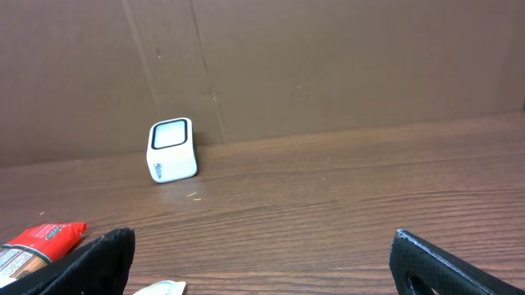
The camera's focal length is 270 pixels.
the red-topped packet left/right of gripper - Left.
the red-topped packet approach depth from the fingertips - 7.4 in.
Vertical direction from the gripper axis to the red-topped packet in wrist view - Down.
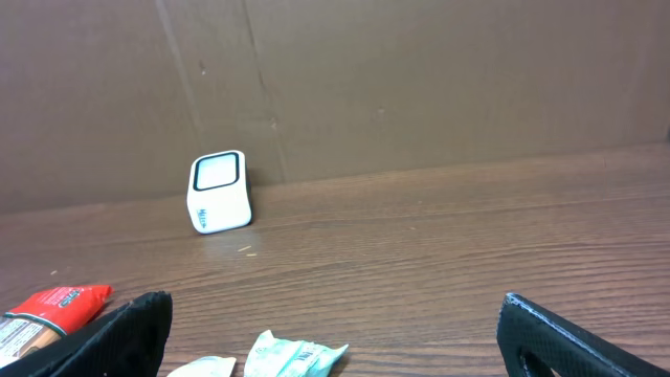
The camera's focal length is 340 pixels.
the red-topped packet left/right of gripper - Left.
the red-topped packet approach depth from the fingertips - 7.8 in.
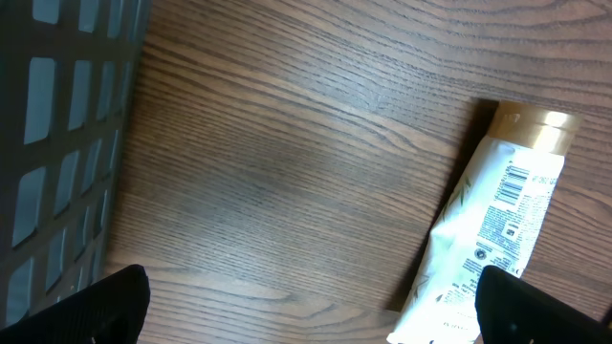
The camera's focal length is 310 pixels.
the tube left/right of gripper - Right.
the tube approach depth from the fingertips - 4.8 in.
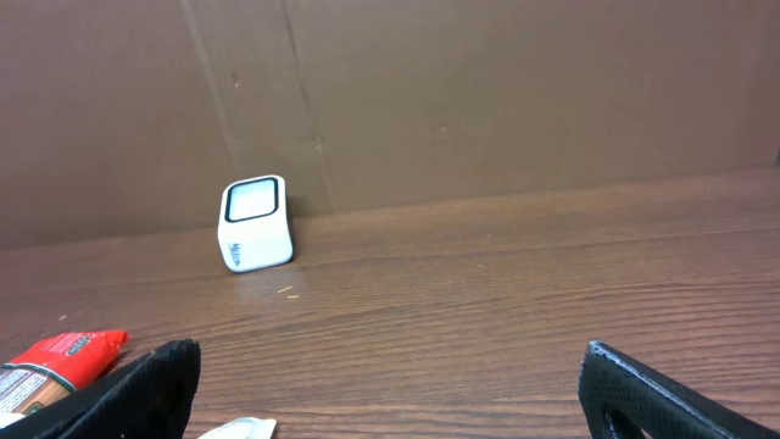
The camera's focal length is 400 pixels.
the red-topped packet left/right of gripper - Left.
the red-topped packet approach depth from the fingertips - 7.7 in.
